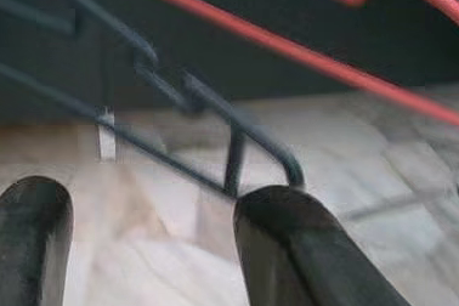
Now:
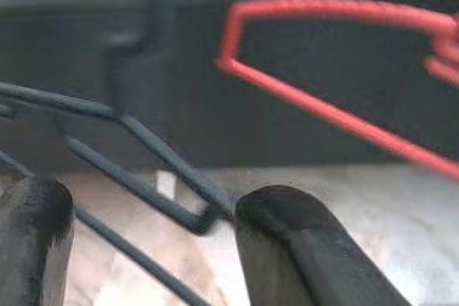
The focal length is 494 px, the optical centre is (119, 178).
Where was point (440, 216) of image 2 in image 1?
[346, 146]
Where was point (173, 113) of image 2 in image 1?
[107, 58]
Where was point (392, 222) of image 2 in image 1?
[307, 154]
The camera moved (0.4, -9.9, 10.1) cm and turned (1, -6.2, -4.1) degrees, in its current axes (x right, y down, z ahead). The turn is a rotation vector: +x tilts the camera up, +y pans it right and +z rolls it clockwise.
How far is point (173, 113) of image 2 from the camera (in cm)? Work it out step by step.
Match in image 1: (107, 58)
Lens distortion: small
Without the rotation = (107, 58) rotated by (-1, 6.2, 4.1) degrees = (169, 68)
Shift in y = 68 - 113 = -45 px
Pixels from centre = 68 - 178 = -110 px
Depth = (focal length × move down - pixels from centre × move ahead) / shift = (494 × (-9.9) - (-110) × 10.1) / (-45) = (-4890.6 - (-1111)) / (-45) = -3779.6 / (-45) = 84.0 cm
